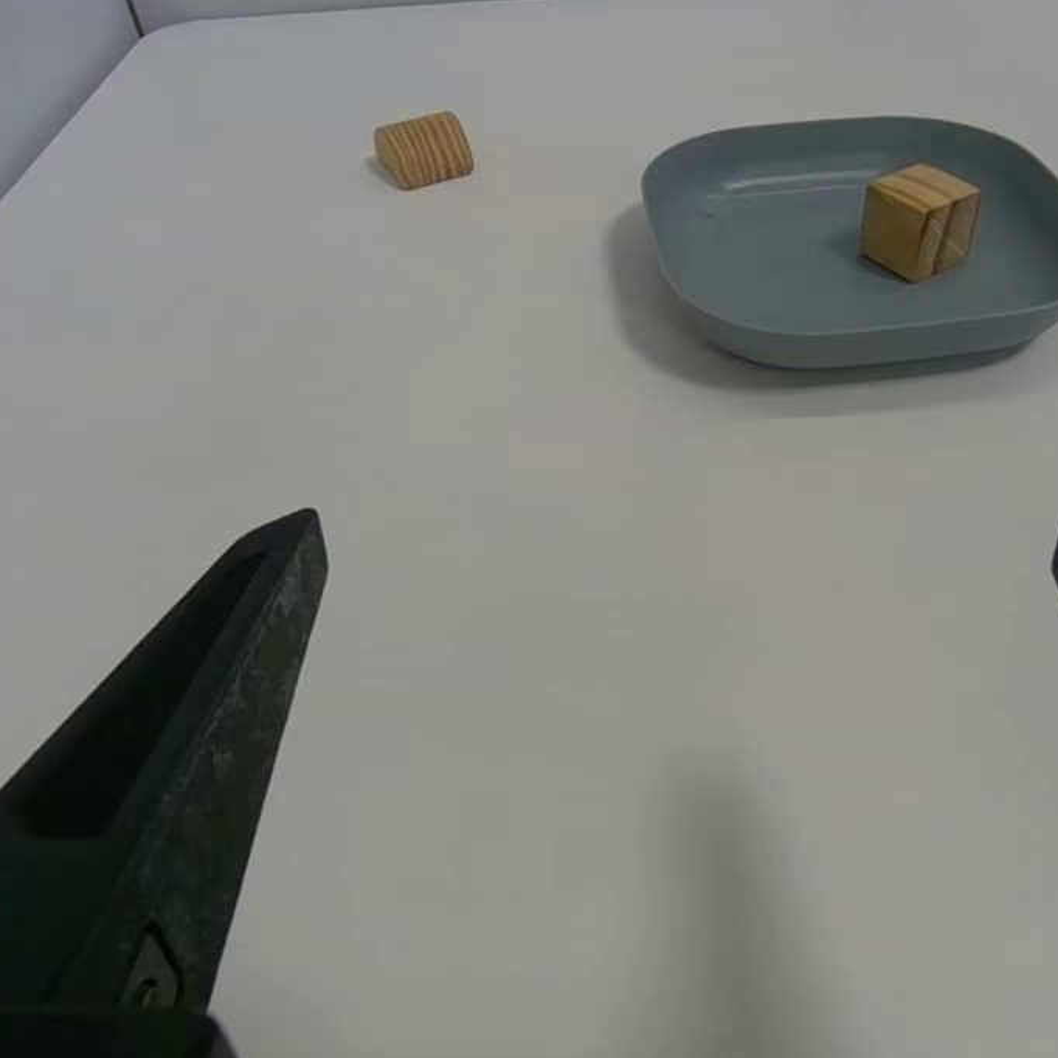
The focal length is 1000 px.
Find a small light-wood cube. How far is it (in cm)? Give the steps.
Location: (922, 203)
Edges: (905, 278), (931, 166)
Size in pixels = √((931 - 905)² + (278 - 166)²) = 115 px
Real size ≈ 3.7 cm
Distance = focal length · real size / size in pixels = 1000 · 3.7 / 115 = 32.2 cm
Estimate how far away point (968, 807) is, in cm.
19.5
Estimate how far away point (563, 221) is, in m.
0.372
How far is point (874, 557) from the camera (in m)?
0.243
